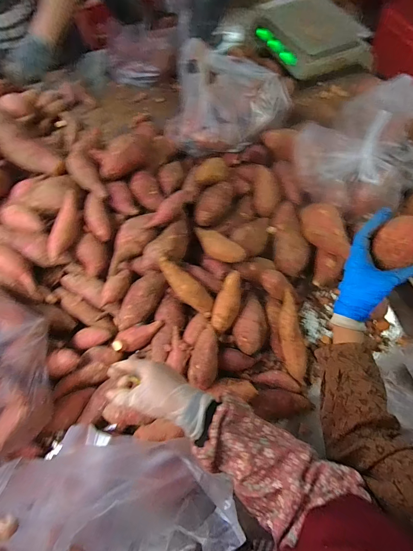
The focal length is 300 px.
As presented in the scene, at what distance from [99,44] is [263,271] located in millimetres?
1101

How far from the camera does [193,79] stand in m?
0.742

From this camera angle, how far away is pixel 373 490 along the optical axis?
343mm

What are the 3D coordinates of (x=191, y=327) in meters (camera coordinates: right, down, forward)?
(-0.031, 0.110, 0.636)

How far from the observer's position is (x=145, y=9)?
947 mm

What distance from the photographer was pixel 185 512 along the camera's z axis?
45.8 centimetres

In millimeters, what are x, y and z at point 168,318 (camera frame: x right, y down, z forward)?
(-81, 91, 632)

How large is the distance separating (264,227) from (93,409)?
1.743 ft

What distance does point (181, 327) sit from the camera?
2.099ft

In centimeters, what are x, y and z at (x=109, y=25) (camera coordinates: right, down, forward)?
(-35.2, -90.2, 108.1)

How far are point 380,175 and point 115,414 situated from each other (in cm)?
74.4

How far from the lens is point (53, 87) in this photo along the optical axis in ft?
3.433

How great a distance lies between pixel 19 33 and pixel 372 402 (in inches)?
56.16

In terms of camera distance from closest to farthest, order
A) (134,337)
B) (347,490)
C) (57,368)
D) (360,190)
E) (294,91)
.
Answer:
1. (347,490)
2. (57,368)
3. (134,337)
4. (360,190)
5. (294,91)

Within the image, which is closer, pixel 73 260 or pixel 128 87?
pixel 73 260

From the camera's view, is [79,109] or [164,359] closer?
[164,359]

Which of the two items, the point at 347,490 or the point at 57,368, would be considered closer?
the point at 347,490

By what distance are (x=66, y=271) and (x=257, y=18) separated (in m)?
1.253

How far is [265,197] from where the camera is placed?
745mm

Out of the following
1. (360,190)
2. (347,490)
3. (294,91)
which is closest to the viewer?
(347,490)

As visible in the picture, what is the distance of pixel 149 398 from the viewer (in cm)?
37.8

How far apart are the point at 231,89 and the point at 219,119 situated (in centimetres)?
7.8

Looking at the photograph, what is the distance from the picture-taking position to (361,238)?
0.448m
